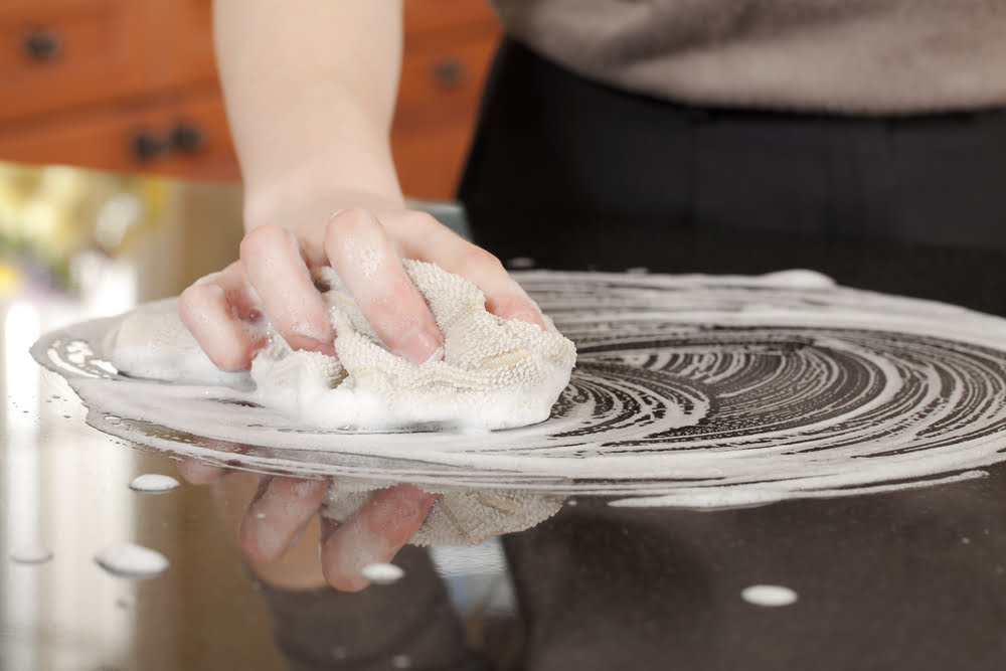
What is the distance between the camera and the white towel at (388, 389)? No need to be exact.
27 inches

